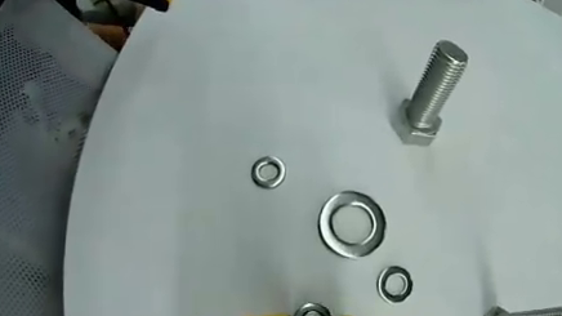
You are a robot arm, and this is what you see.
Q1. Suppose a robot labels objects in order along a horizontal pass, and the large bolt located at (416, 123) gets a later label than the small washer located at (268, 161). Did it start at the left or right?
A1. left

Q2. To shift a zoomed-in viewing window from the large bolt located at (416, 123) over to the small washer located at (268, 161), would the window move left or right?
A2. left

